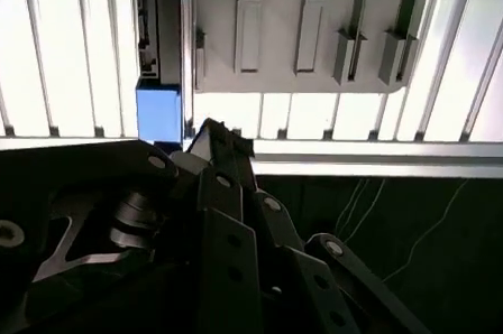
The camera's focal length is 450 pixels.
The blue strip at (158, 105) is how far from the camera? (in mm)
205 millimeters
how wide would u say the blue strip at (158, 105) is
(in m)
0.020 meters
